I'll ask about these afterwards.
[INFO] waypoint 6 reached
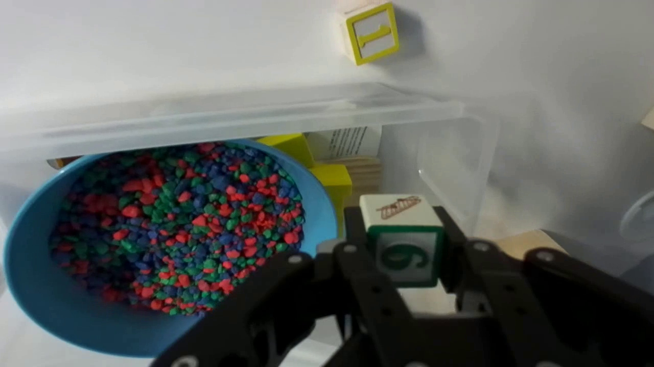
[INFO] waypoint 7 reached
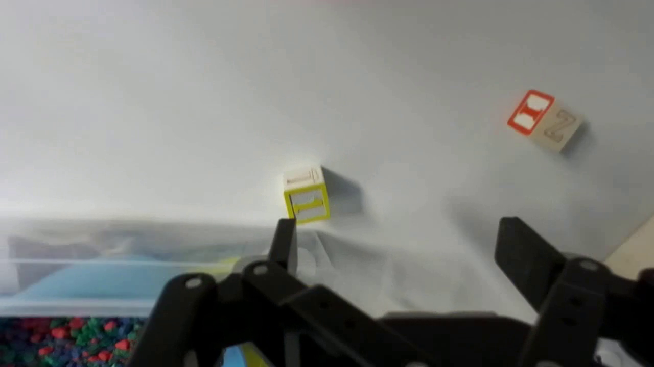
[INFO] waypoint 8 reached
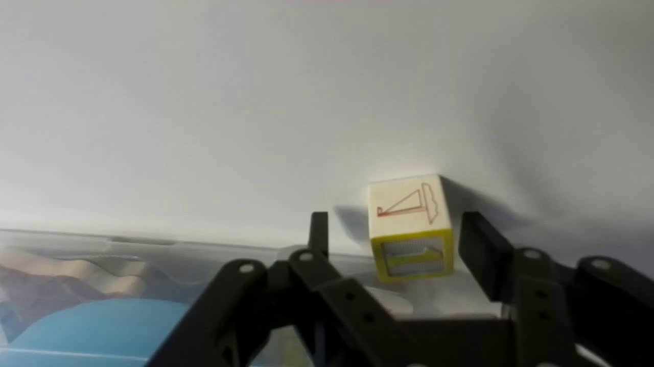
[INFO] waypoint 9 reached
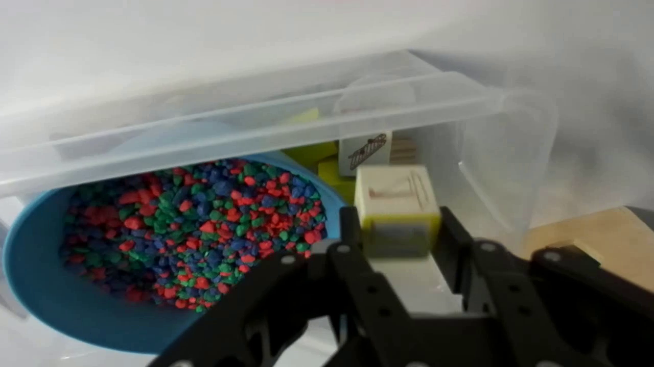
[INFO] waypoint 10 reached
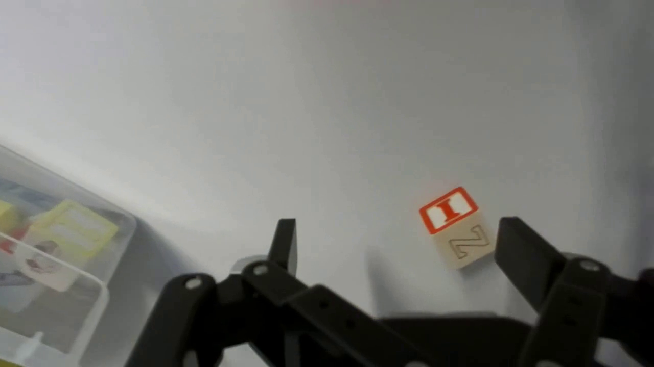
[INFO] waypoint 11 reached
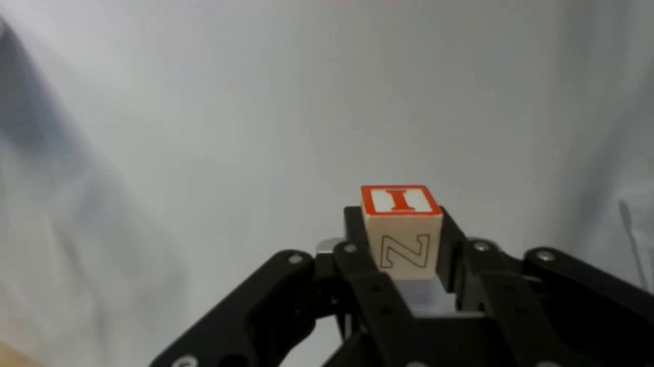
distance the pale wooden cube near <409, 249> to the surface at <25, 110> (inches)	7.9
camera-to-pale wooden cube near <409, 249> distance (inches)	5.9
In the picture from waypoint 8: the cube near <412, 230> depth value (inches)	5.5
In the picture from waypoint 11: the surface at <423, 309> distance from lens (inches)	9.7
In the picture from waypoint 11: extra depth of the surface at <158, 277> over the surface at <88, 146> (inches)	1.6
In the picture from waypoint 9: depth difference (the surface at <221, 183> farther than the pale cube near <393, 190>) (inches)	1.3
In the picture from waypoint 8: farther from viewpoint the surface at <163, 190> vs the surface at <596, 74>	surface at <163, 190>
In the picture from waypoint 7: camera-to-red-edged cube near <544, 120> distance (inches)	10.3
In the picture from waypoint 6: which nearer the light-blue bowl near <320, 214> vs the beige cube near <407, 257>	beige cube
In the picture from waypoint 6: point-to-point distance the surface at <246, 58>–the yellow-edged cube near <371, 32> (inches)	3.3
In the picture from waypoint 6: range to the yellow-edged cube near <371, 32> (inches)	9.0
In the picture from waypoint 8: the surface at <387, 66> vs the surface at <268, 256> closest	surface at <387, 66>
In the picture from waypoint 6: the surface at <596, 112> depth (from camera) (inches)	13.6
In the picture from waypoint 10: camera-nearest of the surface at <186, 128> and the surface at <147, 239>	surface at <186, 128>
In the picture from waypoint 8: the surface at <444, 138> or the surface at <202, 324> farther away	surface at <444, 138>
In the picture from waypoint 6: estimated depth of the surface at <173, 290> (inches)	9.9
